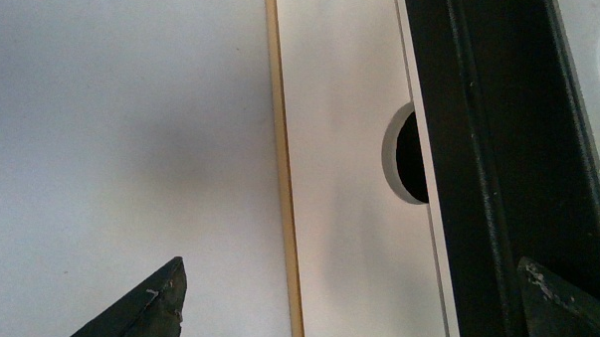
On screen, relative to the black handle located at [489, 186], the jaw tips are lower.
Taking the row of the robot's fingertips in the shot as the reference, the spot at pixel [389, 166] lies above it.
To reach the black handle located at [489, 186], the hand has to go right.
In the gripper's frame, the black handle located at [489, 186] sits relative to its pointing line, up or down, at 24mm up.
